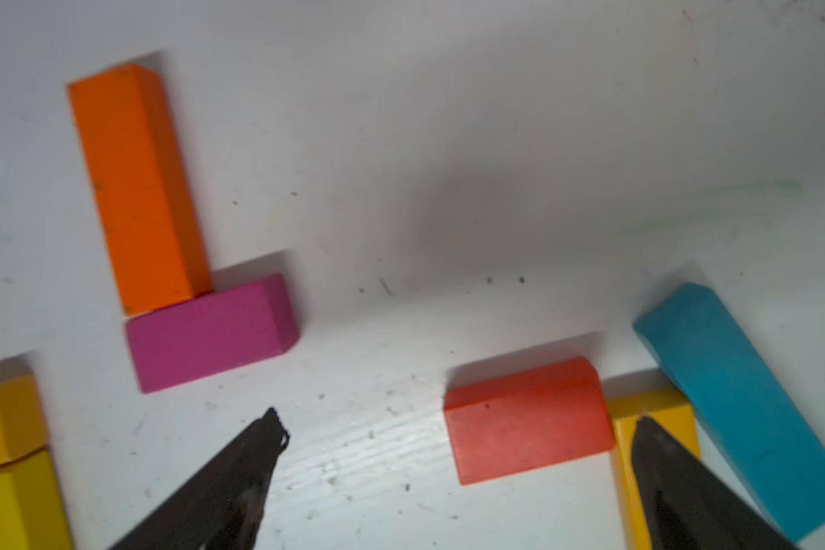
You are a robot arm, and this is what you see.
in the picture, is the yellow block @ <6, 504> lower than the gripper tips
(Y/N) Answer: Y.
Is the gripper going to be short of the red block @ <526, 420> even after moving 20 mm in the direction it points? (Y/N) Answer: Y.
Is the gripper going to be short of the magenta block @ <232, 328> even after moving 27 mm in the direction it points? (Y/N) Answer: Y.
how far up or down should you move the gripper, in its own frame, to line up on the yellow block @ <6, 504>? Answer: Down: 71 mm.
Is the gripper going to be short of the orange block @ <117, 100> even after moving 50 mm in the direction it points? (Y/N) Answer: Y.
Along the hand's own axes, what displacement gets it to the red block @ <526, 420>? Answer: Right: 29 mm, then down: 35 mm, then forward: 32 mm.
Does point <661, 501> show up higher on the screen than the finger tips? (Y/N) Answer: N.
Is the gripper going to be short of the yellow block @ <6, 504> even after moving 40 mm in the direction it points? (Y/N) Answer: N.
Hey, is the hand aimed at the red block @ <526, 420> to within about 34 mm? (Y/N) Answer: N.
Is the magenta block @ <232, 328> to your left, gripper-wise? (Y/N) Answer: Y.
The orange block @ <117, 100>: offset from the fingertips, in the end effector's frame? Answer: Left: 130 mm, then up: 63 mm, then forward: 88 mm.
